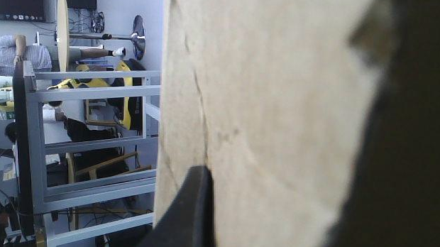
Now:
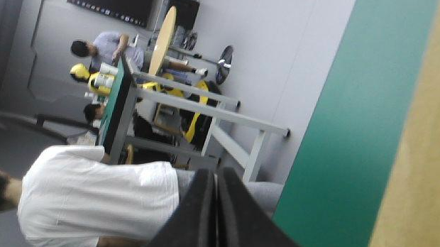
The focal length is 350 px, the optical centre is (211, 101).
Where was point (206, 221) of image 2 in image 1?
on the gripper
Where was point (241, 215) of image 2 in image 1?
on the gripper
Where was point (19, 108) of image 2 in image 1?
out of view
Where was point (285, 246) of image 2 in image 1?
on the gripper
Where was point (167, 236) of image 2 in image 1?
on the gripper
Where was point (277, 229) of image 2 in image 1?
on the gripper
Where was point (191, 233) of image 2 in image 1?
on the gripper
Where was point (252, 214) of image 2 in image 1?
on the gripper
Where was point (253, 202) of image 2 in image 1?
on the gripper
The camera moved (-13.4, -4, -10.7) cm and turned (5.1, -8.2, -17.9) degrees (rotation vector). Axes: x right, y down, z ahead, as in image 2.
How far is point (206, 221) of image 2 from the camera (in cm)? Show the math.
Match in image 1: it moves with the camera, so can't triangulate
Depth ≈ 8.4 cm
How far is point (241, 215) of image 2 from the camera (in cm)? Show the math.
Match in image 1: it moves with the camera, so can't triangulate
Depth ≈ 8.5 cm
